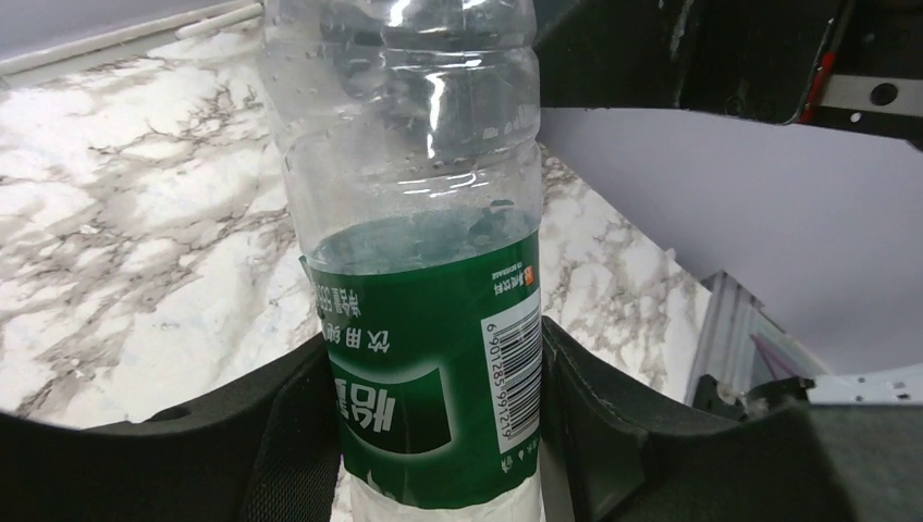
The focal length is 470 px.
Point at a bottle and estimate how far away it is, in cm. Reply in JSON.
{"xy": [402, 76], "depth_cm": 8.5}
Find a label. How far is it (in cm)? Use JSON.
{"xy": [431, 328], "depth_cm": 9.0}
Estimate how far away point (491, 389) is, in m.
0.096
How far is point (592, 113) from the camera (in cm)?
69.6
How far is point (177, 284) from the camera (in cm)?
38.2
